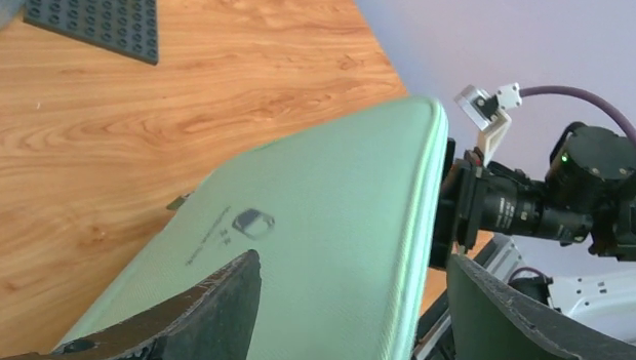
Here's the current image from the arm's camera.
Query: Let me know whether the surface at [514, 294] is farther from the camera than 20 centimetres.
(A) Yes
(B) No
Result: (B)
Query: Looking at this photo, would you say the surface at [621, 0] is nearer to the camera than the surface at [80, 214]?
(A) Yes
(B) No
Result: (B)
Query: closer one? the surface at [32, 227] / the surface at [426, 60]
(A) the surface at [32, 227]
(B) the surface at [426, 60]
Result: (A)
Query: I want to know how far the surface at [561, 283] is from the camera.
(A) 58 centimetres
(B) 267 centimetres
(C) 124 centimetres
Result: (A)
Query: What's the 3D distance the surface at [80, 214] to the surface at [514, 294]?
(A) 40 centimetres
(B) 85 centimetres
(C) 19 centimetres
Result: (A)
